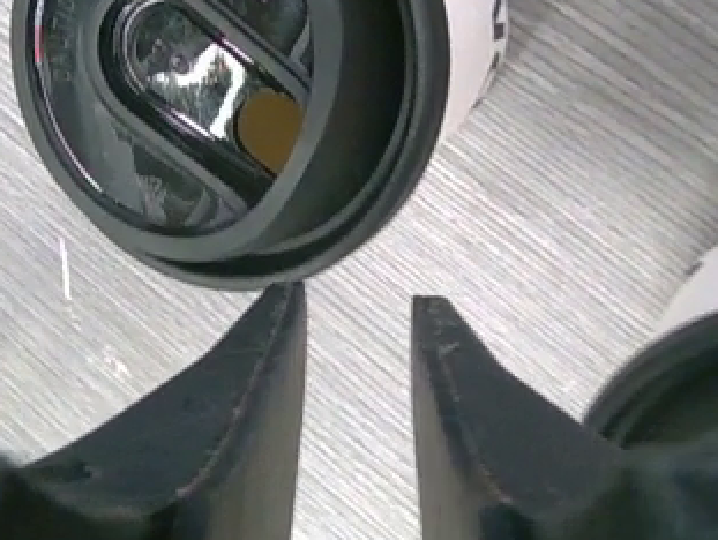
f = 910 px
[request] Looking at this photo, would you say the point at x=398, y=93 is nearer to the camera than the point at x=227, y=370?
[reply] no
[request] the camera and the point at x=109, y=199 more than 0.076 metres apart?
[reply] yes
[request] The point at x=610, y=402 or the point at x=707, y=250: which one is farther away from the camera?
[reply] the point at x=707, y=250
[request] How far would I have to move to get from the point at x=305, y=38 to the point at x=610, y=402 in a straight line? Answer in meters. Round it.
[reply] approx. 0.08 metres
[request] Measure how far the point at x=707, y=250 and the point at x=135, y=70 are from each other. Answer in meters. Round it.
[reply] approx. 0.16 metres
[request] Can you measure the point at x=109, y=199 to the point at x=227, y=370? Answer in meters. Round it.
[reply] approx. 0.07 metres
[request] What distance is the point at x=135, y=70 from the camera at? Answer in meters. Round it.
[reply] approx. 0.16 metres
